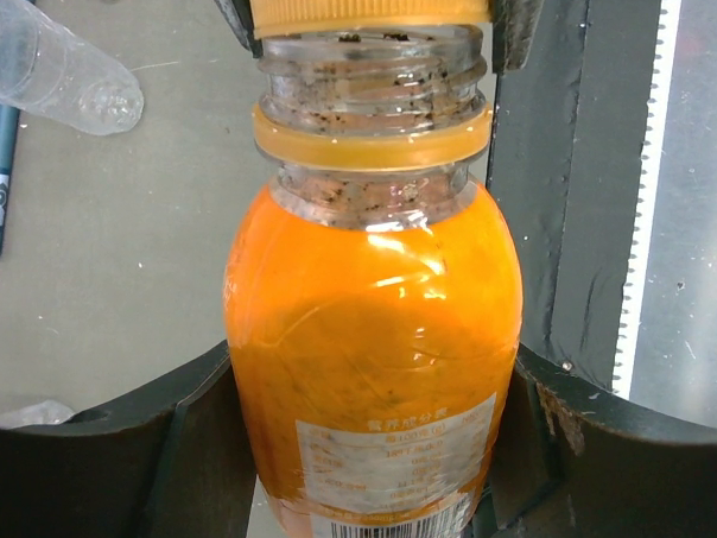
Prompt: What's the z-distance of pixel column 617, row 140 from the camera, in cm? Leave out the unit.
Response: 35.2

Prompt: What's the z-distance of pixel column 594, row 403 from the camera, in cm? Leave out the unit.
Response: 7.9

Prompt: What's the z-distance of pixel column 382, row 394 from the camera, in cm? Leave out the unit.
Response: 7.5

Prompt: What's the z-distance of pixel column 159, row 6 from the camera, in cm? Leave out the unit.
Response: 39.1

